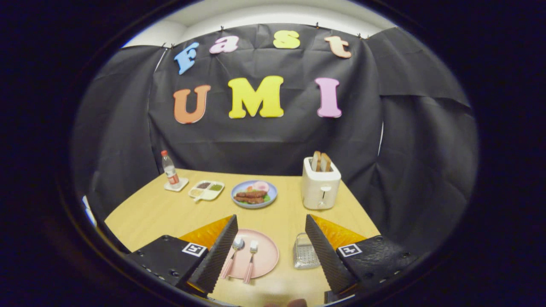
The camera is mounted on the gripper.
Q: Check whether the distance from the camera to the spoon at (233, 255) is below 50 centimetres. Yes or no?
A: yes
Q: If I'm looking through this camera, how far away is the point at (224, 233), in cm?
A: 9 centimetres
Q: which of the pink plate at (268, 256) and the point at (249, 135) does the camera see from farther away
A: the point at (249, 135)
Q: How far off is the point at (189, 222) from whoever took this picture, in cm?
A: 35 centimetres
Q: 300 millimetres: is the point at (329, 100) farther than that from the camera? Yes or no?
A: yes
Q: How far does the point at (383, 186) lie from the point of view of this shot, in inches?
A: 26 inches
